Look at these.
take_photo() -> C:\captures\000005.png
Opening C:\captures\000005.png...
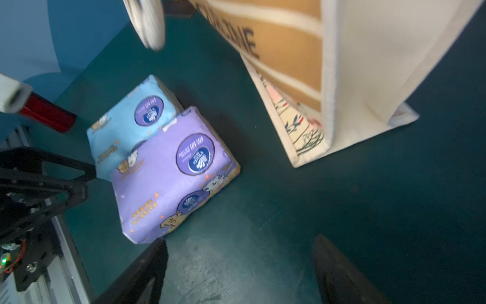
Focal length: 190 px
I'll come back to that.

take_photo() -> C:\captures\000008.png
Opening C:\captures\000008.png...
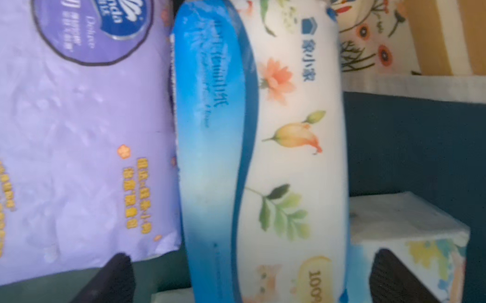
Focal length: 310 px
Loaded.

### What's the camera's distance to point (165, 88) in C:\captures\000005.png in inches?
11.5 inches

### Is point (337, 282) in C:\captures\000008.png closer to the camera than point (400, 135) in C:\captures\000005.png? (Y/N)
Y

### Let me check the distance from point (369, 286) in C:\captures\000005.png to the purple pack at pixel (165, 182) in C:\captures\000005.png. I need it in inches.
7.3 inches

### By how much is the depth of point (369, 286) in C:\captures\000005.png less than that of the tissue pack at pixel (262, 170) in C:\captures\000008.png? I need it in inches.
2.1 inches

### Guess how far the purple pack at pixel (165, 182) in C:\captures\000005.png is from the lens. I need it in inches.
7.9 inches

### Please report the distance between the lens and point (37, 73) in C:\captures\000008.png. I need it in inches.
4.8 inches

